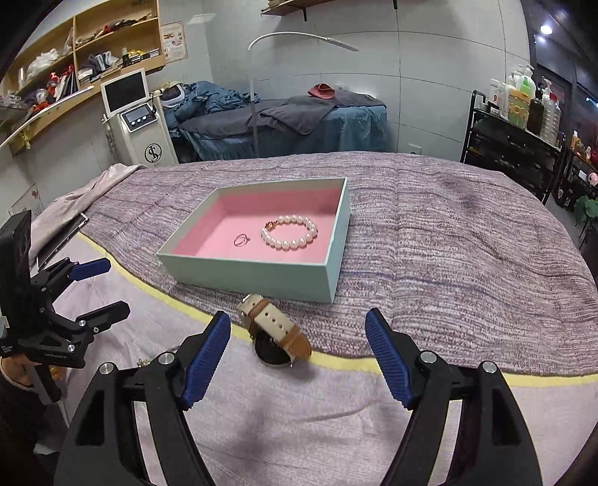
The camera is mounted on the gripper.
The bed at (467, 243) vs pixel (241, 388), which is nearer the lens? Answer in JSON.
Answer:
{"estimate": "pixel (241, 388)"}
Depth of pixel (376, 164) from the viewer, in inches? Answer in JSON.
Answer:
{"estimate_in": 14.7}
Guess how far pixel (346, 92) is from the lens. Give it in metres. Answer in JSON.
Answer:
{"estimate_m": 0.932}
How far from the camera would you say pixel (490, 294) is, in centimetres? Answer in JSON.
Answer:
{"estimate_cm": 16.1}
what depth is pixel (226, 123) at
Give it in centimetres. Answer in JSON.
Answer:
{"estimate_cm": 112.5}
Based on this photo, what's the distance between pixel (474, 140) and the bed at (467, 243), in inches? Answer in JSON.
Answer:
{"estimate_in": 23.6}
